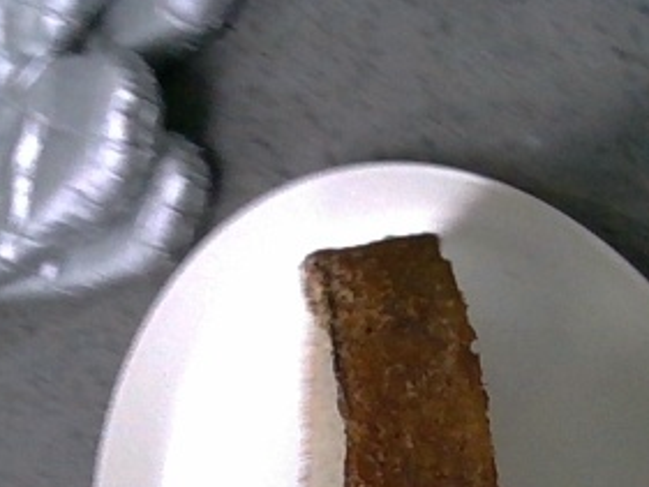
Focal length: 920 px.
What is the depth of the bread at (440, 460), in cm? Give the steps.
True size ≈ 1.3 cm
Endpoints: (344, 474), (493, 453)
Apparent size = sqrt((493 - 344)^2 + (474 - 453)^2) = 150 px
Depth = focal length * true size / apparent size = 920 * 1.3 / 150 = 8.0 cm
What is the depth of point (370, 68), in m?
0.22
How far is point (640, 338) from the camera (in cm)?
17.4
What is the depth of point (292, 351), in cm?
23.8
